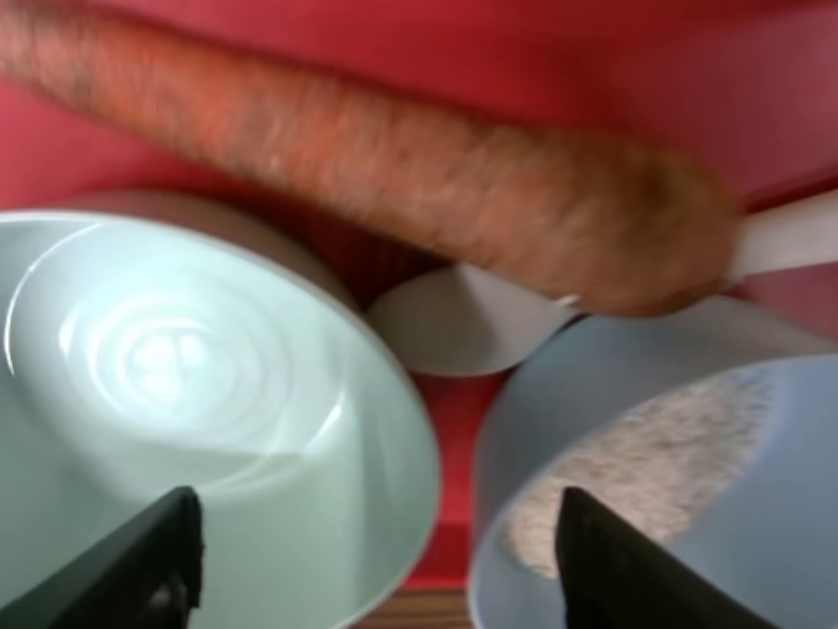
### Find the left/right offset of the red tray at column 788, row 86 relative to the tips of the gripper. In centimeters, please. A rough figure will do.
right 9

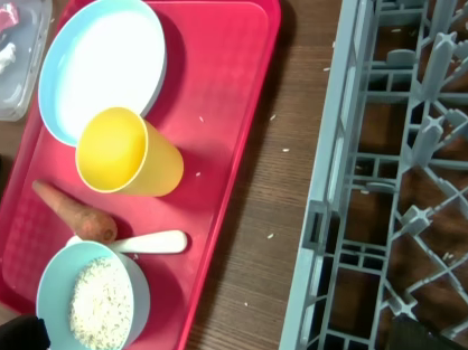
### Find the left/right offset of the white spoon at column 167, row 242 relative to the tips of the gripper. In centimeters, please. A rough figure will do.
left 5

